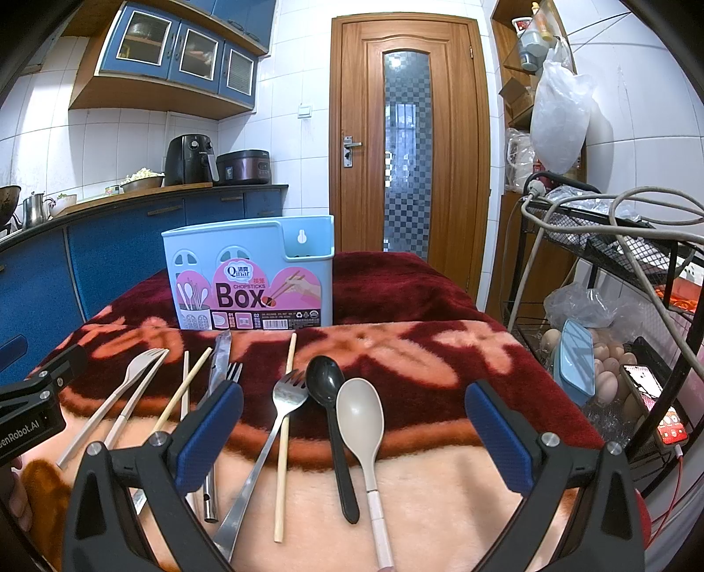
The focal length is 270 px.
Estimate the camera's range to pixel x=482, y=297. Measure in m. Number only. 1.428
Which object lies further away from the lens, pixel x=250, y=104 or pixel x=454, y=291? pixel x=250, y=104
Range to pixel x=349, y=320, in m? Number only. 0.317
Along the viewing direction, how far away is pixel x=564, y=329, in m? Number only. 0.329
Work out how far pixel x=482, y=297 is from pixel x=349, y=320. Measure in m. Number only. 1.342
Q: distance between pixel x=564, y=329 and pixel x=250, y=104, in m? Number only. 1.798
